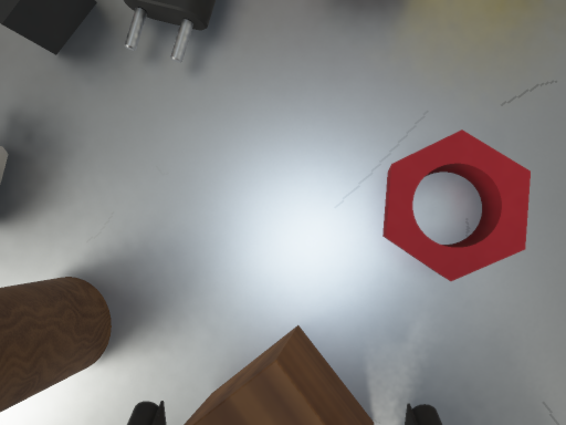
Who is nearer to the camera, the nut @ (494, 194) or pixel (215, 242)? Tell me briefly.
Looks like the nut @ (494, 194).

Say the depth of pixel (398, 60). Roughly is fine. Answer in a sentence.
It's roughly 15 cm from the lens.

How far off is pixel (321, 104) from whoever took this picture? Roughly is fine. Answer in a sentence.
It's 15 cm away.

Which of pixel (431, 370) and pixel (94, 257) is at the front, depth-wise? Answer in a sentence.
Pixel (431, 370) is nearer.

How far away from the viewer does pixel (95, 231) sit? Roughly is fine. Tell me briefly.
17 cm.

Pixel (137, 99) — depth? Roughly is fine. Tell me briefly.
Looks like 17 cm.

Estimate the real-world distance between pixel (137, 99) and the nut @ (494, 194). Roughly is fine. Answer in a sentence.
I'd say 13 cm.

